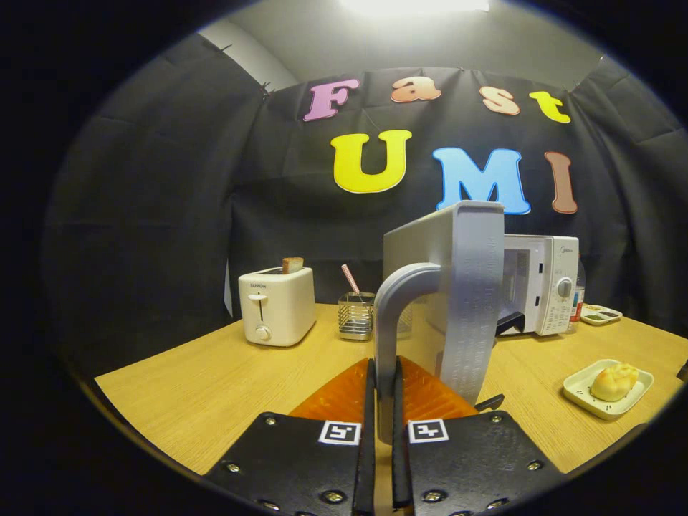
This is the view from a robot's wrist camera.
How far off is the table at pixel x=206, y=373 from whoever took this picture? Roughly is fine.

That's 323 mm.

Please tell me the depth of the microwave at pixel x=541, y=283 as seen from the camera. Roughly is fine.

It's about 345 mm away.

Q: distance between the door handle at pixel x=385, y=320 and the microwave at pixel x=541, y=283? Roughly is fine.

About 439 mm.

What's the distance from my viewpoint to pixel x=362, y=345? Roughly is fine.

That's 435 mm.

What's the distance to the door handle at pixel x=385, y=320 from the camera position? Roughly is fine.

Close to 111 mm.

Along the viewing direction, how far away is pixel x=335, y=244? Roughly is fine.

I'd estimate 829 mm.

